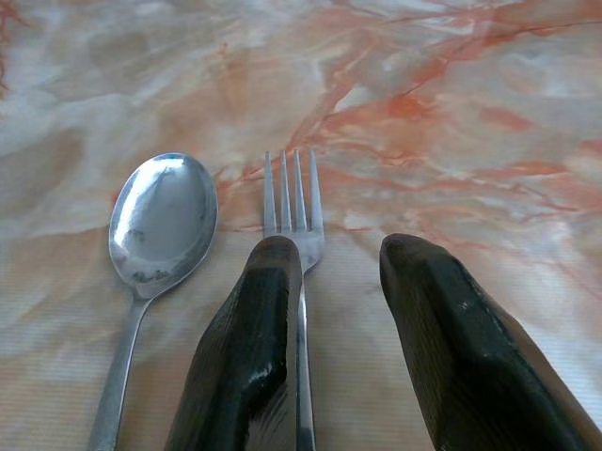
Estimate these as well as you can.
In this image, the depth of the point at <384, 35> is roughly 0.267 m.
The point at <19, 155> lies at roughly 0.189 m from the camera.
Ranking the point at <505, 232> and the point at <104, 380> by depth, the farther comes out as the point at <505, 232>.
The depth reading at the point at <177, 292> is 0.136 m.
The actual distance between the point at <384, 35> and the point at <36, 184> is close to 0.233 m.
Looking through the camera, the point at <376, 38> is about 0.263 m away.
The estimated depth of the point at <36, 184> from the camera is 0.176 m.
